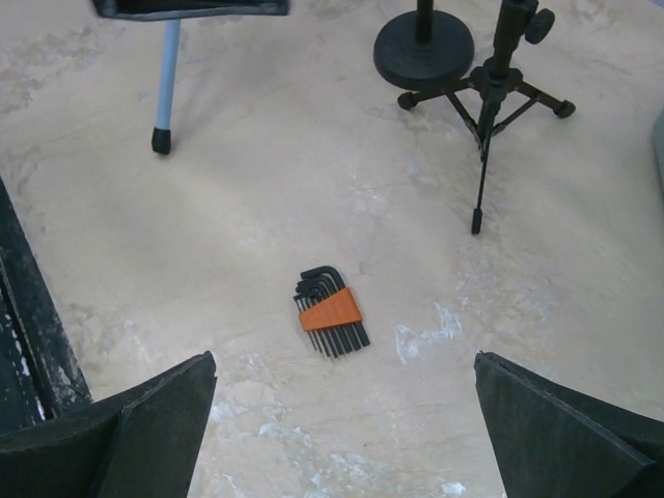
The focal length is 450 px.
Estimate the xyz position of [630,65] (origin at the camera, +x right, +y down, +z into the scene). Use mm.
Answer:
(312, -192, 455)

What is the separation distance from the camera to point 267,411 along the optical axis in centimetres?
36.6

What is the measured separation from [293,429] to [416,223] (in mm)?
208

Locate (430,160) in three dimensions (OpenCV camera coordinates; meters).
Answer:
(0.097, -0.087, 0.442)

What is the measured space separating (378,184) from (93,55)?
0.414 metres

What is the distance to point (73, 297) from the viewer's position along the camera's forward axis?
0.437m

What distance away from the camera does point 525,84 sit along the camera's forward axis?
419mm

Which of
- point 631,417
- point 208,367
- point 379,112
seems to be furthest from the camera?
point 379,112

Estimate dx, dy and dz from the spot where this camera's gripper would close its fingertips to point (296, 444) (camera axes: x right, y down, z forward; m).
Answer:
(-0.032, 0.116, 0.206)

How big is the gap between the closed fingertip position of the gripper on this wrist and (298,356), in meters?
0.242

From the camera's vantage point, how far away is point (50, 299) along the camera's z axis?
44.7 centimetres

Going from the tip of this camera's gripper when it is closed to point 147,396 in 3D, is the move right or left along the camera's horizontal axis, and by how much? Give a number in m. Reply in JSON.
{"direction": "left", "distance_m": 0.044}

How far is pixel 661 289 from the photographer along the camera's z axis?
0.357 meters

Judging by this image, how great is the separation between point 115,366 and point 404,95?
37.8cm

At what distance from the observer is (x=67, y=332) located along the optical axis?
42.1 centimetres

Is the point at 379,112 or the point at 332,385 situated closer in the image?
the point at 332,385

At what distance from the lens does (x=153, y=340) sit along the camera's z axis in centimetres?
40.7

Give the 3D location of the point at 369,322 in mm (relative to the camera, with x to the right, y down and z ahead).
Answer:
(33, 62, 383)

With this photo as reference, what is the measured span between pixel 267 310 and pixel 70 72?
1.378 feet

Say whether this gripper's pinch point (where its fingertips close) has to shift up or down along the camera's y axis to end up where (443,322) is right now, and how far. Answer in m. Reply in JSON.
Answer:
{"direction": "down", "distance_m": 0.024}

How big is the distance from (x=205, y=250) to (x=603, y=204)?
0.371 metres

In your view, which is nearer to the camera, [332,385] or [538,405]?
[538,405]

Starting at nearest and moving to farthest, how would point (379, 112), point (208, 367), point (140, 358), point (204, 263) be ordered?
point (208, 367), point (140, 358), point (204, 263), point (379, 112)

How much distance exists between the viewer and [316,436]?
13.85 inches

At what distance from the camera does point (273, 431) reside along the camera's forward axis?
0.359 meters

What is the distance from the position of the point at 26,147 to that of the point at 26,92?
0.089m

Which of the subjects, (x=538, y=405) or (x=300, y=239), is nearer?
(x=538, y=405)
